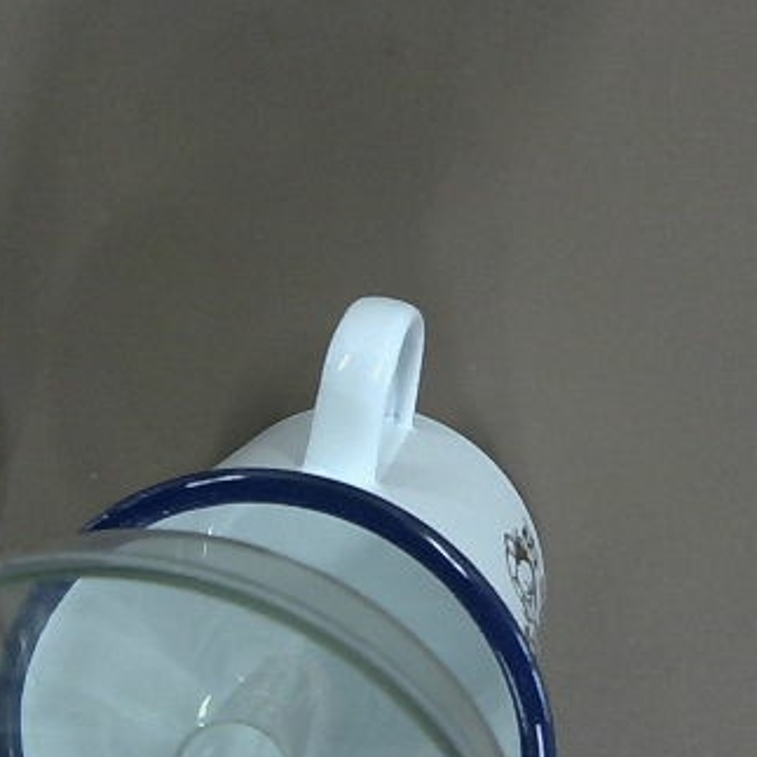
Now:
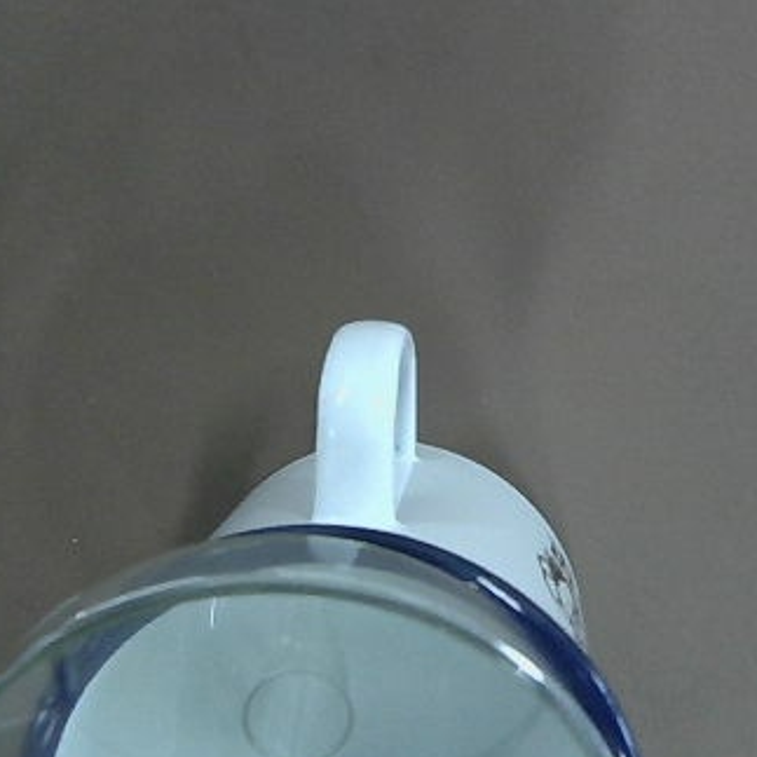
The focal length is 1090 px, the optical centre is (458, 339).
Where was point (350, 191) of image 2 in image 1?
[357, 168]
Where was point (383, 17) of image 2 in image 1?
[394, 9]
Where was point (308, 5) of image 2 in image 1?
out of view
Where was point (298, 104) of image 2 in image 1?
[314, 86]
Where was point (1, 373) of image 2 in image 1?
[36, 321]
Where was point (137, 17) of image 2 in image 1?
[173, 2]
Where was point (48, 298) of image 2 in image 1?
[81, 255]
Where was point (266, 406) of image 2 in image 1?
[272, 363]
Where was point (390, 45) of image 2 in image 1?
[399, 35]
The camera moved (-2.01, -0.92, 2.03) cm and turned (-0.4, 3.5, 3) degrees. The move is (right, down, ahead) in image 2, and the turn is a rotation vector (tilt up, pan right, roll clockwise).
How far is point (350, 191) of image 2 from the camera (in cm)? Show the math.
Same point in image 1: (357, 168)
Lens distortion: small
With the camera's turn undone = (357, 168) rotated by (0.4, -3.5, -3) degrees = (280, 166)
Parallax in x = 280 - 350 = -70 px
Pixels from centre = 280 - 458 = -178 px
Depth = (focal length · move right - pixels from centre · move ahead) / parallax = (1090 · (-2.01) - (-178) · 2.03) / (-70) = (-2190.9 - (-361.34)) / (-70) = -1829.56 / (-70) = 26.1 cm
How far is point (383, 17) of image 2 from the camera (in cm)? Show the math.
Same point in image 1: (394, 9)
Lens distortion: small
With the camera's turn undone = (394, 9) rotated by (0.4, -3.5, -3) degrees = (309, 4)
Parallax in x = 309 - 383 = -74 px
Pixels from centre = 309 - 458 = -149 px
Depth = (focal length · move right - pixels from centre · move ahead) / parallax = (1090 · (-2.01) - (-149) · 2.03) / (-74) = (-2190.9 - (-302.47)) / (-74) = -1888.43 / (-74) = 25.5 cm
